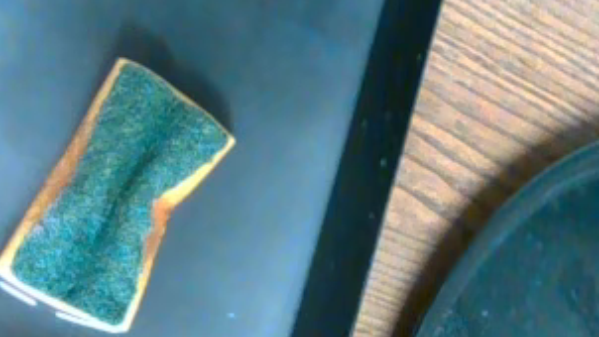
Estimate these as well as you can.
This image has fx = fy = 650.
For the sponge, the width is 47 mm.
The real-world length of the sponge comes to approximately 90 mm.
